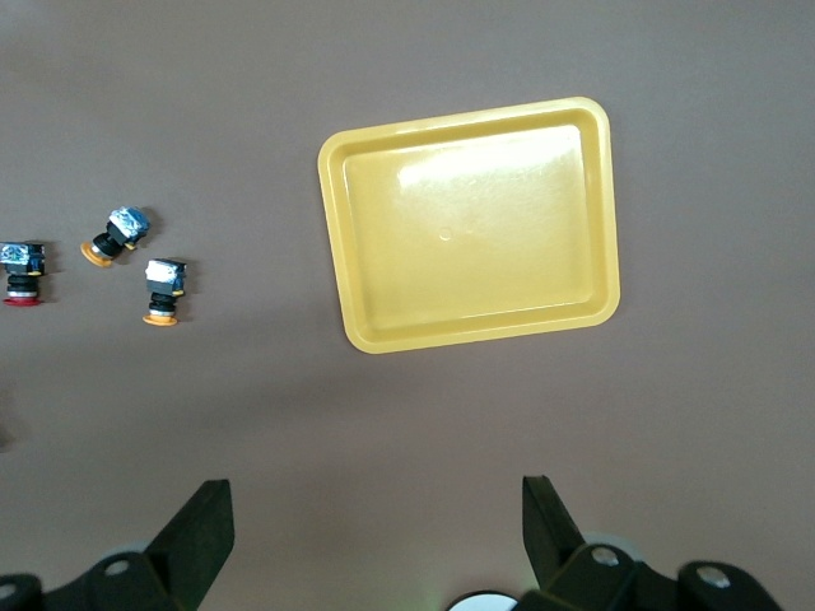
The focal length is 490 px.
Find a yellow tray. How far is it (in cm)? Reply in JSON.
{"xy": [474, 232], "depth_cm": 60.5}
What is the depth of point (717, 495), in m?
0.660
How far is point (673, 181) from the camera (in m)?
0.586
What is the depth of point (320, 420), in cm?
65.7
